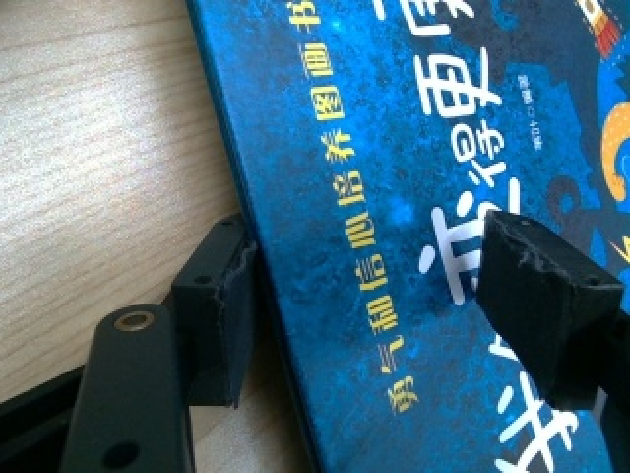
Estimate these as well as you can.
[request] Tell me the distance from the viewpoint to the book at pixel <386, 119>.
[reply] approx. 0.092 m
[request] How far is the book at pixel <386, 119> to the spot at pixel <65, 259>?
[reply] approx. 0.074 m
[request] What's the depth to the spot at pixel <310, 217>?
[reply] approx. 0.083 m
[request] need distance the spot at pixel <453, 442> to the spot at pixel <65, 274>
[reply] approx. 0.090 m
